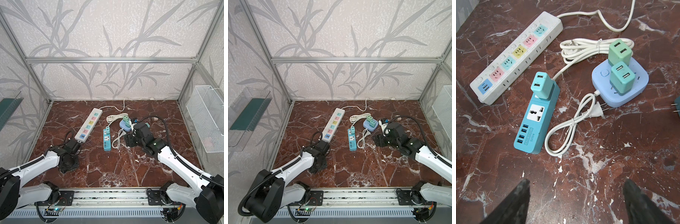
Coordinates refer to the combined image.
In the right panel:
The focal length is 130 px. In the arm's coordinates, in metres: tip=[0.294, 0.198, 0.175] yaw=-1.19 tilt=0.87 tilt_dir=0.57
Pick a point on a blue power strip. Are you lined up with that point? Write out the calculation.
Blue power strip: pixel (539, 116)
Going straight down, the gripper lands at: (591, 174)
Offset right in the picture ≈ -0.106 m
Offset up in the picture ≈ 0.108 m
Picture right, in the arm's axes = (cos(yaw), sin(yaw)) = (cos(-1.19), sin(-1.19)) = (0.372, -0.928)
Picture up, in the arm's axes = (-sin(yaw), cos(yaw)) = (0.928, 0.372)
Move = offset right × picture right + offset up × picture up = -0.106 × (0.372, -0.928) + 0.108 × (0.928, 0.372) = (0.061, 0.139) m
Target = tip + move = (0.294, 0.198) + (0.061, 0.139) = (0.355, 0.337) m
Distance to move = √(0.061² + 0.139²) = 0.152 m
Lined up (within 0.02 m)? 0.152 ≥ 0.02, so no
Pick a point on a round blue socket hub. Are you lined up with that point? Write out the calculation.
Round blue socket hub: pixel (638, 85)
Going straight down, the gripper lands at: (591, 174)
Offset right in the picture ≈ 0.106 m
Offset up in the picture ≈ 0.154 m
Picture right, in the arm's axes = (cos(yaw), sin(yaw)) = (cos(-1.19), sin(-1.19)) = (0.372, -0.928)
Picture up, in the arm's axes = (-sin(yaw), cos(yaw)) = (0.928, 0.372)
Move = offset right × picture right + offset up × picture up = 0.106 × (0.372, -0.928) + 0.154 × (0.928, 0.372) = (0.182, -0.041) m
Target = tip + move = (0.294, 0.198) + (0.182, -0.041) = (0.476, 0.157) m
Distance to move = √(0.182² + (-0.041)²) = 0.187 m
Lined up (within 0.02 m)? 0.187 ≥ 0.02, so no
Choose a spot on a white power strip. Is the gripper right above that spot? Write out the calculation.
White power strip: pixel (516, 58)
Going straight down, the gripper lands at: (591, 174)
Offset right in the picture ≈ -0.187 m
Offset up in the picture ≈ 0.271 m
Picture right, in the arm's axes = (cos(yaw), sin(yaw)) = (cos(-1.19), sin(-1.19)) = (0.372, -0.928)
Picture up, in the arm's axes = (-sin(yaw), cos(yaw)) = (0.928, 0.372)
Move = offset right × picture right + offset up × picture up = -0.187 × (0.372, -0.928) + 0.271 × (0.928, 0.372) = (0.182, 0.274) m
Target = tip + move = (0.294, 0.198) + (0.182, 0.274) = (0.476, 0.472) m
Distance to move = √(0.182² + 0.274²) = 0.329 m
Lined up (within 0.02 m)? 0.329 ≥ 0.02, so no
